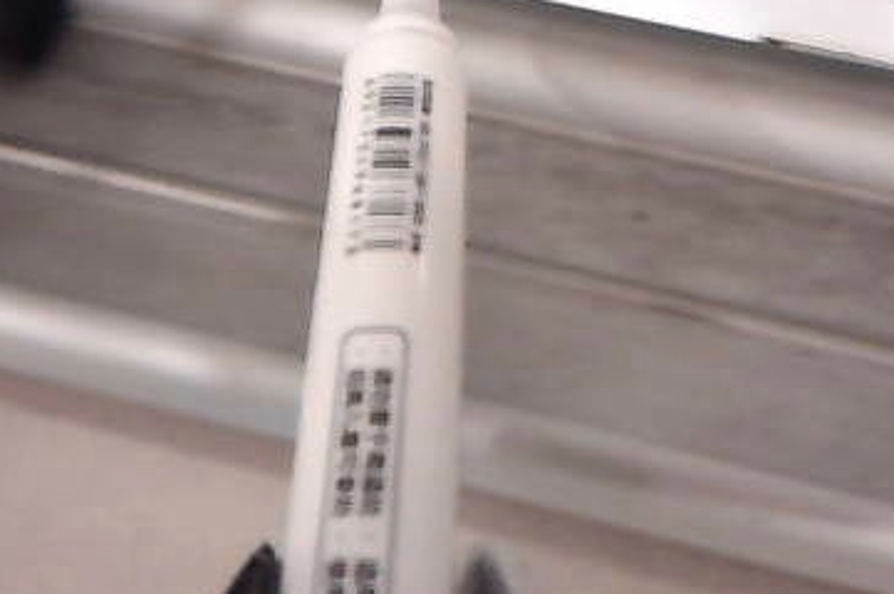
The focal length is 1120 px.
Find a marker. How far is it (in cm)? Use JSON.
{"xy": [367, 548], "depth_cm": 8.9}
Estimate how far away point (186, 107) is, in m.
0.16
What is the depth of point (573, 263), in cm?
14.8
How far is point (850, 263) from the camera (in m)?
0.15
